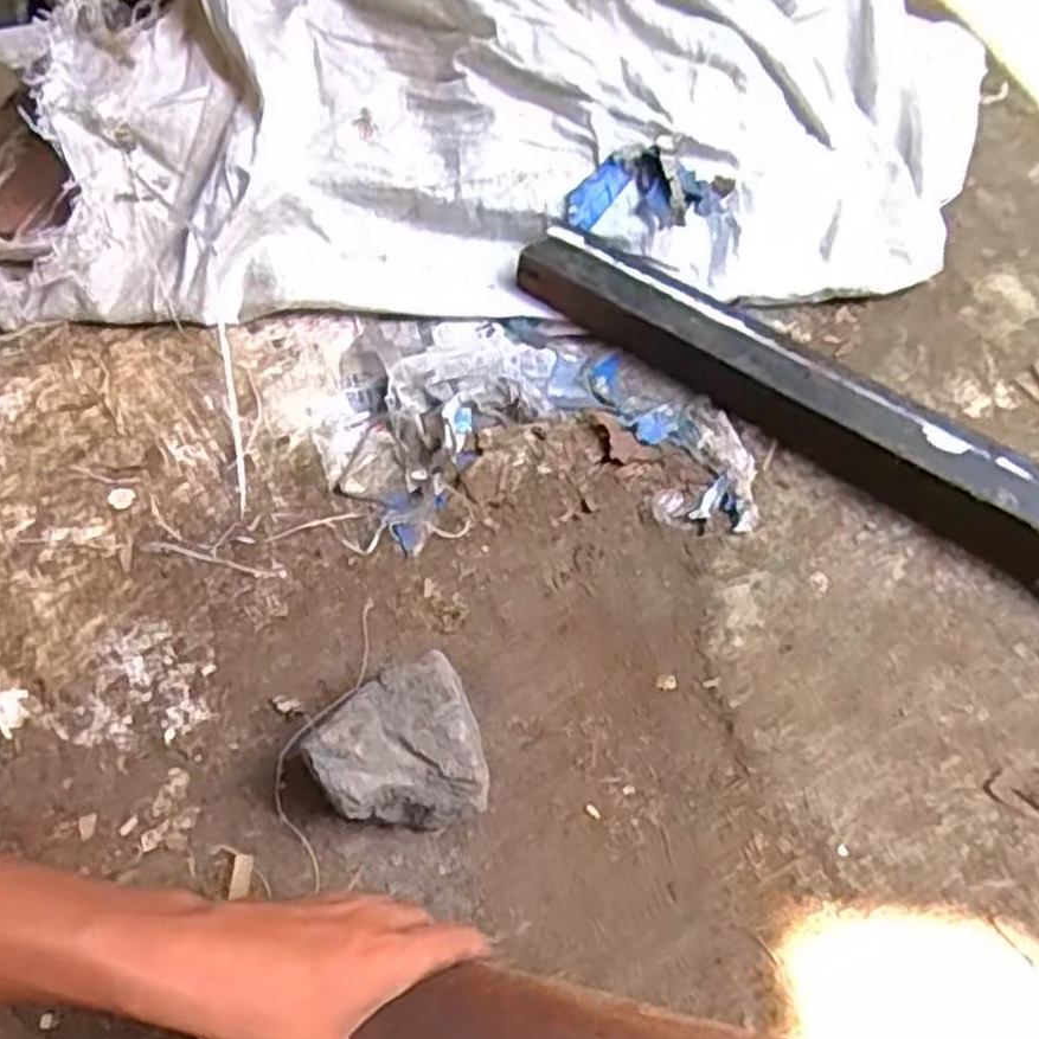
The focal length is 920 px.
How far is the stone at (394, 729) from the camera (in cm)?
52.9
